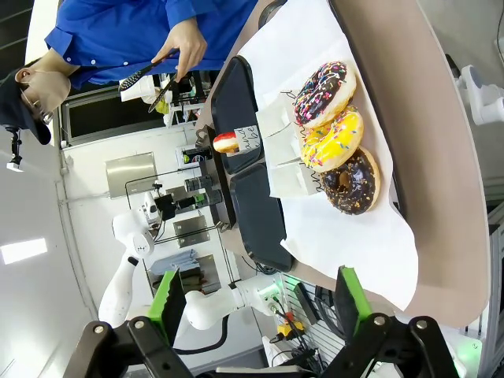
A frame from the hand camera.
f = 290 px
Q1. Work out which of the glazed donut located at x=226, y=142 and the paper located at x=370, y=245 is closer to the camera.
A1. It looks like the paper is nearer.

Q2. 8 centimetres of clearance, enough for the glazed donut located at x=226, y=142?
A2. yes

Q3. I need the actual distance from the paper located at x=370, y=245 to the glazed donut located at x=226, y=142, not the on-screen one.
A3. It's about 40.4 centimetres.

